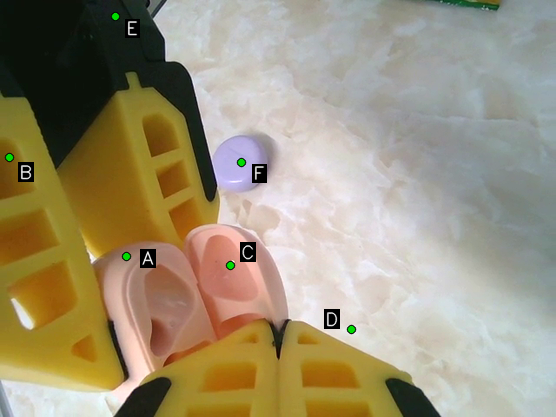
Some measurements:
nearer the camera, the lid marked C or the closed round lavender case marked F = The lid
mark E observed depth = 0.085 metres
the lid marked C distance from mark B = 0.053 metres
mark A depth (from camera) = 0.080 metres
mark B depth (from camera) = 0.062 metres
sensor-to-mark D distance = 0.229 metres
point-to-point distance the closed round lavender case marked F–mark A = 0.204 metres
